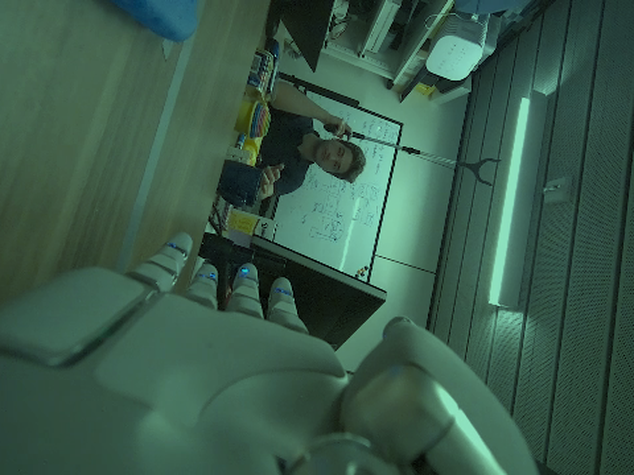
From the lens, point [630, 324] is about 1.36 m away.
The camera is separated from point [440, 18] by 1.86 m.
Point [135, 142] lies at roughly 0.23 m from the camera.
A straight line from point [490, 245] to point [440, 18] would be 1.56 m long.
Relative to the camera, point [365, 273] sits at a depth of 2.58 m.
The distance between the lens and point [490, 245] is 2.39 m.
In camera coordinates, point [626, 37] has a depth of 1.67 m.
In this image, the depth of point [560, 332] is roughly 1.67 m.
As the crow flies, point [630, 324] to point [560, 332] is 0.34 m.
